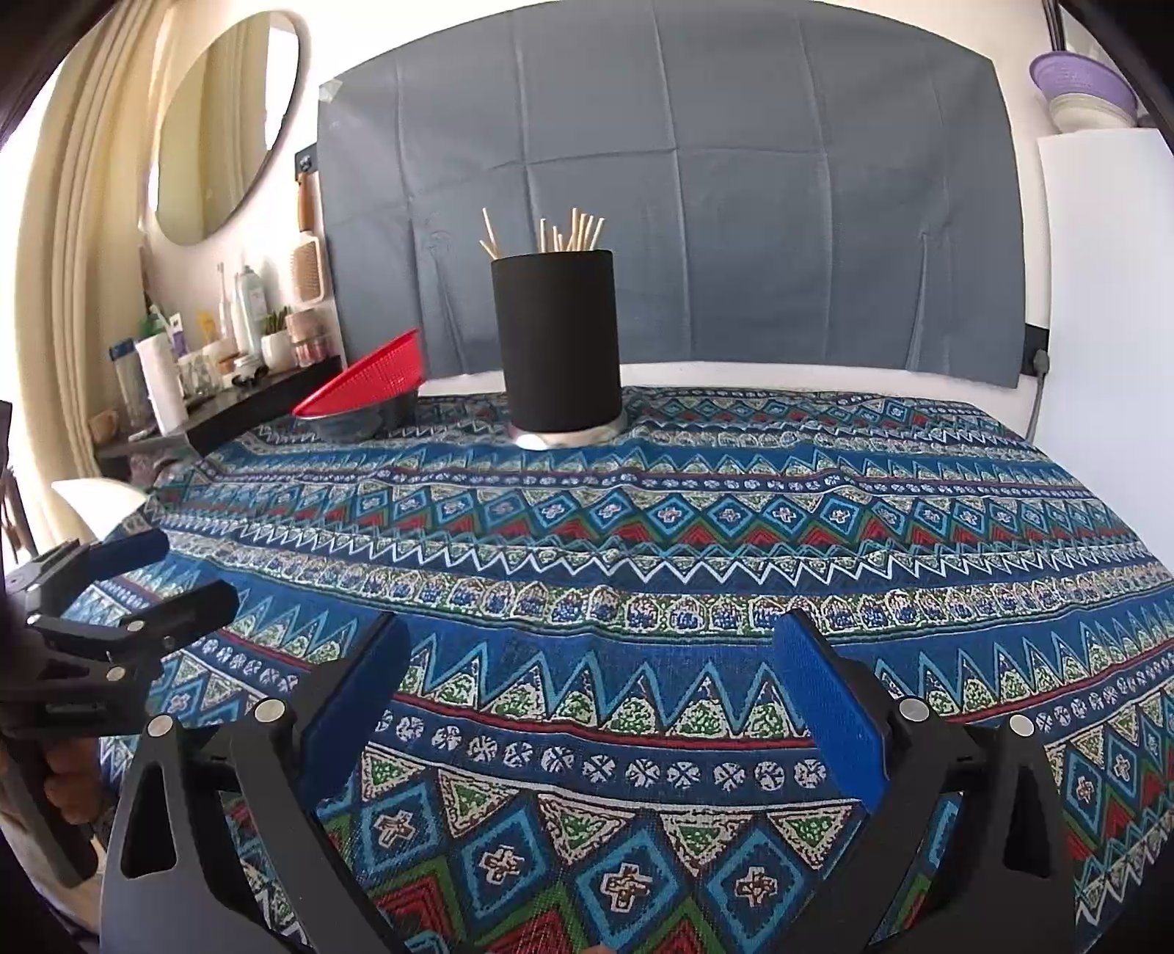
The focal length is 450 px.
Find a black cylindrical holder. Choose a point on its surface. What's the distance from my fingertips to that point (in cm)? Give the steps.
Where the fingertips would meet: at (589, 613), depth ≈ 12.9 cm
Black cylindrical holder: at (556, 299), depth ≈ 33.4 cm
Ahead = object depth - fingertip depth = 33.4 - 12.9 = 20.5 cm
Right of the fingertips ≈ -2.4 cm
Down from the fingertips ≈ -18.5 cm
Total distance = √(ahead² + right² + down²) = √(20.5² + (-2.4)² + (-18.5)²) = 27.7 cm
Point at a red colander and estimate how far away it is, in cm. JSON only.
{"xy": [389, 372], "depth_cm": 42.9}
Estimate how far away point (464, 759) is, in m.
0.135
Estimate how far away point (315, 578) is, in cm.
23.3
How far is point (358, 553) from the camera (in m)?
0.258
